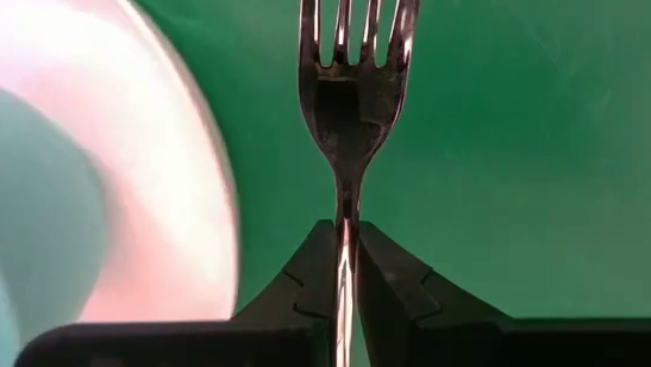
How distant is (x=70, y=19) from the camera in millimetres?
154

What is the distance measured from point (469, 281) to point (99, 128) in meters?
0.171

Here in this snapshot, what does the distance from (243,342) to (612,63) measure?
0.445 feet

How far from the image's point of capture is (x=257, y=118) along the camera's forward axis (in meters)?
0.156

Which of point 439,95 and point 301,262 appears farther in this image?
point 439,95

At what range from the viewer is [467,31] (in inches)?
4.91

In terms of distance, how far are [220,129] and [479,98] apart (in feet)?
0.331

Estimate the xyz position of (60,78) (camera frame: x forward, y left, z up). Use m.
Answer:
(0.165, 0.116, 0.046)

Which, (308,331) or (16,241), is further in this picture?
(16,241)

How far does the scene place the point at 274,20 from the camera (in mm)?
141

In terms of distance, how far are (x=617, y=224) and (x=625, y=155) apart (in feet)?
0.081

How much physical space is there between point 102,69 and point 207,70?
0.150 feet

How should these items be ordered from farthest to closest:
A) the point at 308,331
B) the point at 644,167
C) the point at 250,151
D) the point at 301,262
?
the point at 250,151, the point at 644,167, the point at 301,262, the point at 308,331

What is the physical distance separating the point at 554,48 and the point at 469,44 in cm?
2.5

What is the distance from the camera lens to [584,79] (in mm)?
121

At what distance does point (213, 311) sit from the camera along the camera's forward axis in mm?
189

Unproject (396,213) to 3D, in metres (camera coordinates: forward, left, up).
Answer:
(0.155, -0.028, -0.012)

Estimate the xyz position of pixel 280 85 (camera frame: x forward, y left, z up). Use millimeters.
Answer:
(149, 18, 38)

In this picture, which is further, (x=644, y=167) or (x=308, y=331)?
(x=644, y=167)

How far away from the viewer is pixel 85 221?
166 mm

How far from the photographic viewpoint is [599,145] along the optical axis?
0.416 ft

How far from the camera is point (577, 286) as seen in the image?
0.146 meters

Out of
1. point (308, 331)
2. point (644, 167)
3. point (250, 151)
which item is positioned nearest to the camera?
point (308, 331)
